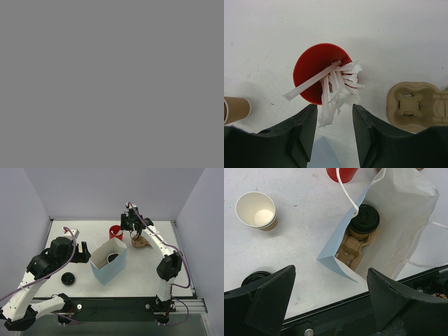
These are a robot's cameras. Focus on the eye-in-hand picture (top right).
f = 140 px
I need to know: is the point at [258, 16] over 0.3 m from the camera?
Yep
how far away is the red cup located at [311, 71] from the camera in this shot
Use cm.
Around 28.9 cm
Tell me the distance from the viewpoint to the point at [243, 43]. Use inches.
Around 17.8 in
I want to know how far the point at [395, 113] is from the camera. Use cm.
Around 31.3 cm
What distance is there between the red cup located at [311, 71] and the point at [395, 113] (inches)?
Around 8.4 in
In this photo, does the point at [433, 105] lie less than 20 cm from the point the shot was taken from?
Nope
